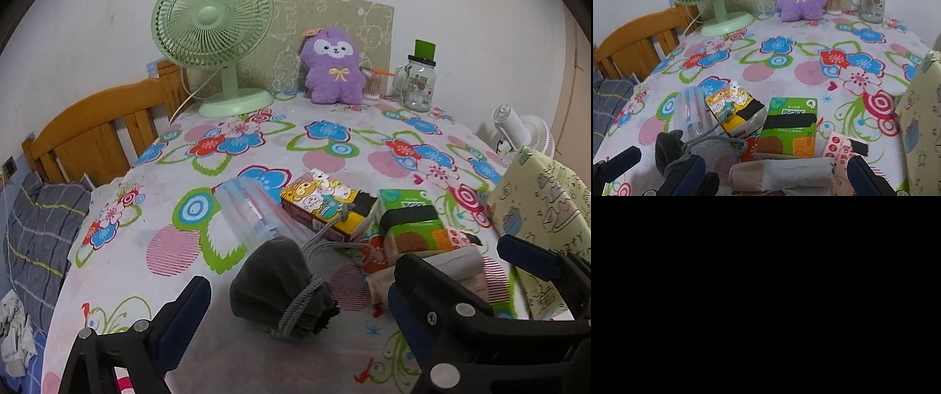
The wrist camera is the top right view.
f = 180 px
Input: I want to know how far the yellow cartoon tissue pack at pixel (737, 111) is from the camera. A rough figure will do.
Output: 8 in
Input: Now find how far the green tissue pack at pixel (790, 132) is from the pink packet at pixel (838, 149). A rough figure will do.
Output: 2 in
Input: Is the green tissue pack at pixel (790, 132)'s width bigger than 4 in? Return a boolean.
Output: False
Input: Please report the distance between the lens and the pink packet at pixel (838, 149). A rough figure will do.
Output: 6 in
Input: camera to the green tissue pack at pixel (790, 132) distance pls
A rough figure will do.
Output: 7 in
